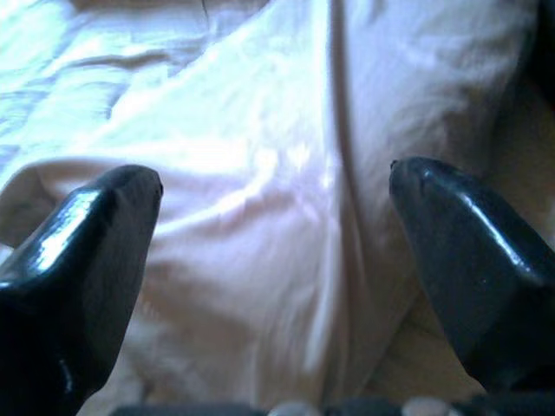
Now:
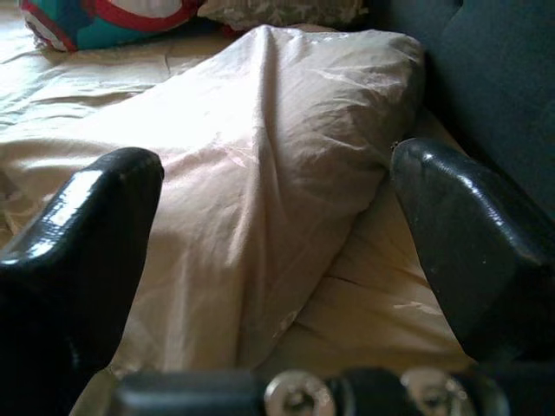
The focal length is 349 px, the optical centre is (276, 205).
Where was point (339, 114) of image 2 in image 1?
[432, 125]
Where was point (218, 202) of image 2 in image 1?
[290, 279]
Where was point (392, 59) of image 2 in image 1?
[500, 20]
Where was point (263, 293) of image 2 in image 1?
[343, 388]
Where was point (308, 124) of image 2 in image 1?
[393, 144]
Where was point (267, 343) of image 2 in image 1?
out of view
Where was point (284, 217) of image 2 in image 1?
[367, 291]
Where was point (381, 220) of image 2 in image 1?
hidden
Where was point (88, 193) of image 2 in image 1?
on the gripper
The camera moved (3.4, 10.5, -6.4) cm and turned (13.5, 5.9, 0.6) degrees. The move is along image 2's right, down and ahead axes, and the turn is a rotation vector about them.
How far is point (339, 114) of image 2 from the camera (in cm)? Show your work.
Same point in image 1: (432, 125)
Lens distortion: small
With the camera's turn undone = (432, 125) rotated by (-13.5, -5.9, -0.6) degrees = (387, 209)
Parallax in y = 209 - 114 = 95 px
Pixels from centre = 209 - 205 = 4 px
Depth = (focal length * move down - pixels from centre * move ahead) / parallax = (349 * 10.5 - 4 * (-6.4)) / 95 = (3664.5 - (-25.6)) / 95 = 3690.1 / 95 = 38.8 cm
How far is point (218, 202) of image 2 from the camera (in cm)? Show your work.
Same point in image 1: (290, 279)
Lens distortion: small
With the camera's turn undone = (290, 279) rotated by (-13.5, -5.9, -0.6) degrees = (255, 371)
Parallax in y = 371 - 202 = 169 px
Pixels from centre = 371 - 205 = 166 px
Depth = (focal length * move down - pixels from centre * move ahead) / parallax = (349 * 10.5 - 166 * (-6.4)) / 169 = (3664.5 - (-1062.4)) / 169 = 4726.9 / 169 = 28.0 cm
